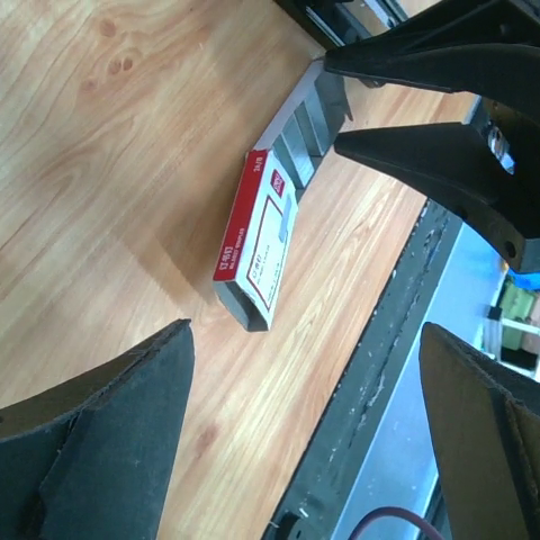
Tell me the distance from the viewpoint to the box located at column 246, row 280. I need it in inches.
7.2
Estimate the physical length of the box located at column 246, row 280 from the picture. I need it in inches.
2.9
